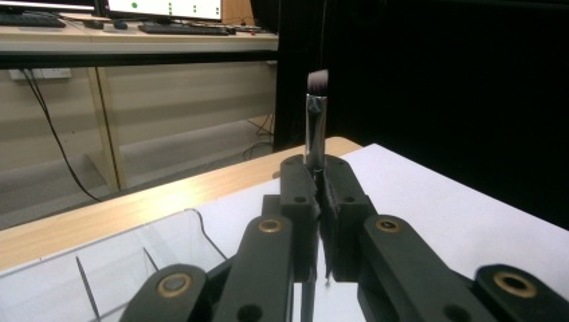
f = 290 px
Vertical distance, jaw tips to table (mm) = 245
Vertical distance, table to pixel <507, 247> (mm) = 55
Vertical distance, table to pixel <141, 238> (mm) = 127
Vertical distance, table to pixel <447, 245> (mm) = 49
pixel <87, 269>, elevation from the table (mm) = 122
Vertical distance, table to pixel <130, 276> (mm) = 102
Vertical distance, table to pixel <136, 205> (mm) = 0
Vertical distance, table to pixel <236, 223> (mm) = 32
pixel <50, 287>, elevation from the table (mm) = 122
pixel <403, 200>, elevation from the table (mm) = 42
